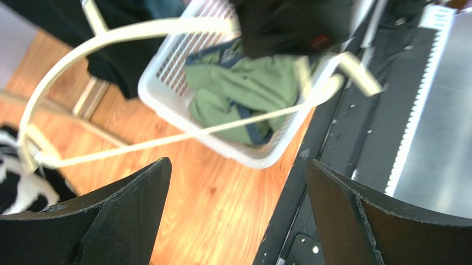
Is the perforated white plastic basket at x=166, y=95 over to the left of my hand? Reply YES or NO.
YES

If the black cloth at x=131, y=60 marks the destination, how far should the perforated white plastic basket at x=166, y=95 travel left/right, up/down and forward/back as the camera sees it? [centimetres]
left: 3.5, then up: 4.4, then back: 6.5

